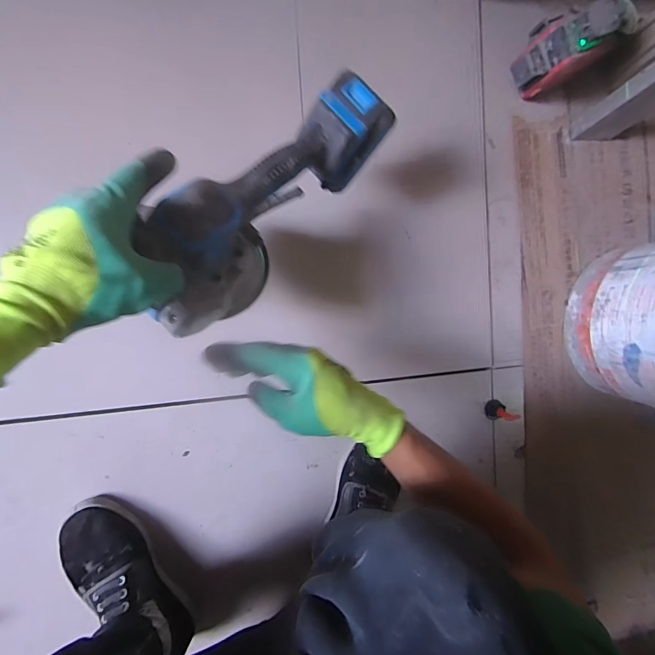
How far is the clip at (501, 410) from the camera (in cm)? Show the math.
Edge pixels: (487, 401), (515, 421)
Actual span ≈ 5.6 cm
Span in pixels = √((515 − 487)² + (421 − 401)²) = 34 px
Focal length ≈ 370 px
Distance = focal length × actual span / span in pixels = 370 × 5.6 / 34 = 60.9 cm
